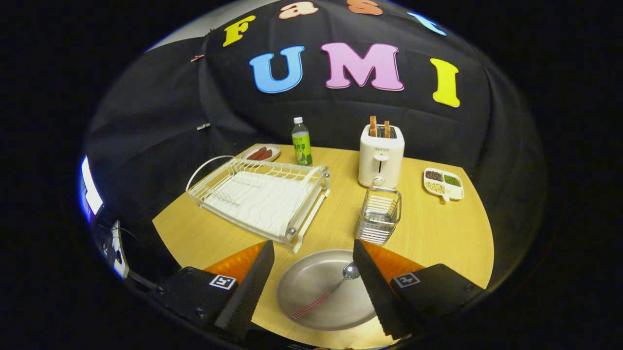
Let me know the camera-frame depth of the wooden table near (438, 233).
~28.3 cm
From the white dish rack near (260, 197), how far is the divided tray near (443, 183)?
~59.0 cm
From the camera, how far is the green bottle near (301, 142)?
~51.7 cm
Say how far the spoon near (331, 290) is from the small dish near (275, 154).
~60.5 cm
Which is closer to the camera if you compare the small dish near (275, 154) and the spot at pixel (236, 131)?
the small dish near (275, 154)
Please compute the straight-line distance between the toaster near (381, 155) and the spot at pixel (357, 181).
~14.5 cm
